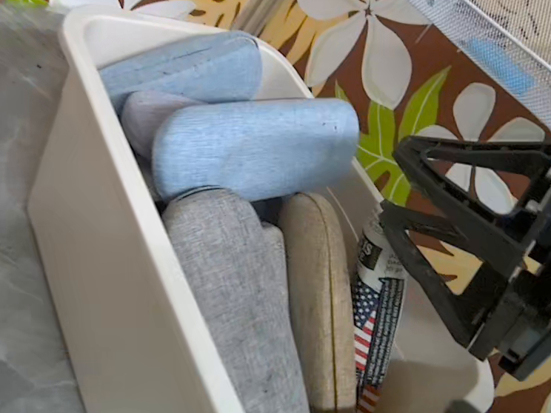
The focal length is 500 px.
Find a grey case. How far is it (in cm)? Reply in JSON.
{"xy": [239, 297], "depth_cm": 25.9}
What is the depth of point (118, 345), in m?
0.296
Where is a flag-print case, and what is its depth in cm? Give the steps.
Pixel: (374, 320)
Endpoints: (378, 218), (378, 399)
Span in the image = 399 - 218 = 181 px
Physical span ~ 11.8 cm
Distance from the camera = focal length * physical span / span in the image = 500 * 11.8 / 181 = 32.6 cm
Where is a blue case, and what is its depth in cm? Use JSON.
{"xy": [256, 158], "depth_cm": 30.3}
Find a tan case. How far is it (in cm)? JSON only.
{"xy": [318, 297], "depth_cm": 30.5}
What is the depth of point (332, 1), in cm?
75.4
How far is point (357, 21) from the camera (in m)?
0.721
